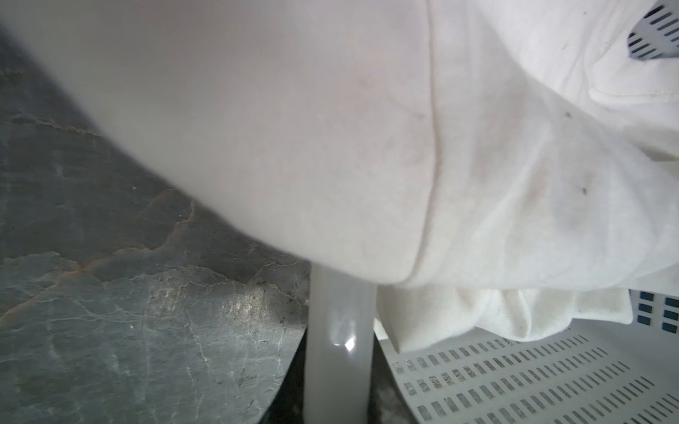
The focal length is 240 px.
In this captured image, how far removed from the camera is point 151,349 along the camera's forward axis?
5.28 inches

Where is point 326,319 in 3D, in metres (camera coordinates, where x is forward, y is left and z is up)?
(0.062, 0.003, -0.029)

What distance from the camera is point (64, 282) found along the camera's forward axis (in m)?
0.12

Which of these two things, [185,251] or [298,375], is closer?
[298,375]

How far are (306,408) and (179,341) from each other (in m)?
0.12

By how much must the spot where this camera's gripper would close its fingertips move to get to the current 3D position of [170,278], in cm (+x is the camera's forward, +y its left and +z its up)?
(4.1, 9.6, 1.0)

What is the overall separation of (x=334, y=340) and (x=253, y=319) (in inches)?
4.40

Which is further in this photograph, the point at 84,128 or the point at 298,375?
the point at 84,128

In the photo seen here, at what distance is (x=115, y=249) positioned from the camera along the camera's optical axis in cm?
12.6

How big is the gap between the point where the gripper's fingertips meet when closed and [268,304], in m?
0.08

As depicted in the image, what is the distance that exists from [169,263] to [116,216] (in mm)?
35

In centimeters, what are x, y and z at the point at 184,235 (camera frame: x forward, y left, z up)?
(13.8, 8.9, -1.8)

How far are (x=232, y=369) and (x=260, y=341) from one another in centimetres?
2.2

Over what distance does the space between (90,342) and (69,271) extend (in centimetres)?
3.7

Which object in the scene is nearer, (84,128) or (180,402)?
(84,128)

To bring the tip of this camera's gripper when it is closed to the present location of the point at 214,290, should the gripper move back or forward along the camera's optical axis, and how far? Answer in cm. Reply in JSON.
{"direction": "forward", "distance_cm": 4.9}

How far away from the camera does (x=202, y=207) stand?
14.0cm

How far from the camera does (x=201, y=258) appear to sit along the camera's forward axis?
0.463ft

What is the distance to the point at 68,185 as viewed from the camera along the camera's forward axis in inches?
4.66

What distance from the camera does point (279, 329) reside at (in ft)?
0.52

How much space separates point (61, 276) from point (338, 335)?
151 mm

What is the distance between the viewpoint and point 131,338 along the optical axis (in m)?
0.13

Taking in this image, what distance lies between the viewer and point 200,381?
14.4 centimetres

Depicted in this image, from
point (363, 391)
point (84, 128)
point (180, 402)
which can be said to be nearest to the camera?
point (363, 391)

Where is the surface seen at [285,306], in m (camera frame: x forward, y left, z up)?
(0.160, 0.036, -0.066)

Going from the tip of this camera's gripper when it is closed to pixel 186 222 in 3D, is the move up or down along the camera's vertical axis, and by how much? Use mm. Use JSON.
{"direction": "up", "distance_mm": 40}

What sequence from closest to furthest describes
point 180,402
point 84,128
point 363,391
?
point 363,391
point 84,128
point 180,402
